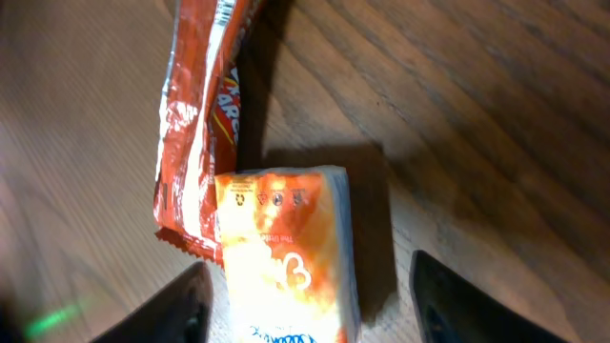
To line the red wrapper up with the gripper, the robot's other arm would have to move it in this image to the right.
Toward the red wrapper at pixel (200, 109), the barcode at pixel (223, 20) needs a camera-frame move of 1.2 centimetres left, 3.1 centimetres down and 1.0 centimetres forward.
